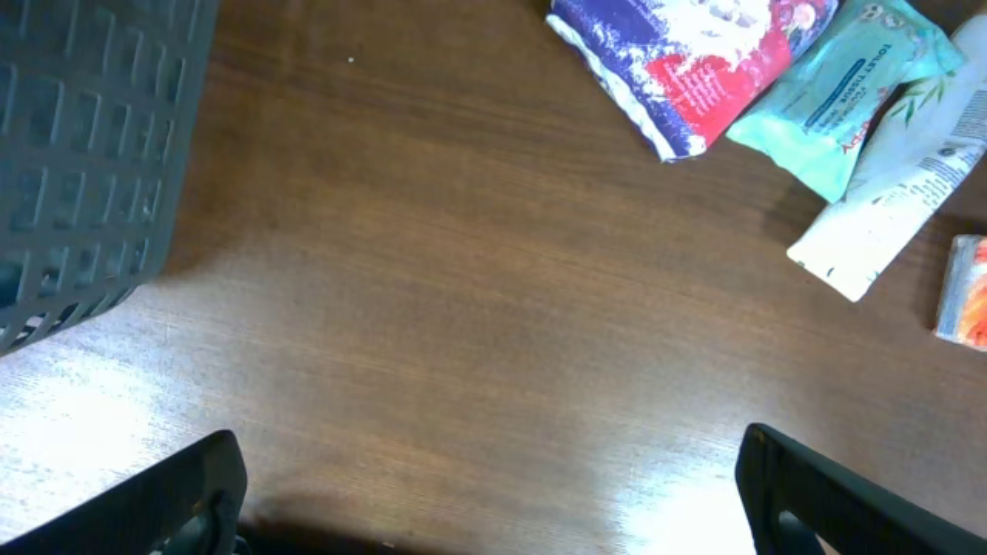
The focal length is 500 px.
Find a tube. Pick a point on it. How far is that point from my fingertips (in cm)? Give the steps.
Where the fingertips would meet: at (489, 455), depth ≈ 9.5 cm
Tube: at (927, 147), depth ≈ 31.7 cm
Ahead = object depth - fingertip depth = 31.7 - 9.5 = 22.2 cm
Right of the fingertips ≈ 27.8 cm
Down from the fingertips ≈ -11.8 cm
Straight-line distance = sqrt(ahead^2 + right^2 + down^2) = sqrt(22.2^2 + 27.8^2 + (-11.8)^2) = 37.5 cm
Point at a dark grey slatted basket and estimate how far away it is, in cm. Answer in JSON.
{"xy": [101, 56], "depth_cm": 22.8}
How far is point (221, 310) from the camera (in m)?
0.355
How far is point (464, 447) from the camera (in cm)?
37.1
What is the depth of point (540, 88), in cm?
34.5
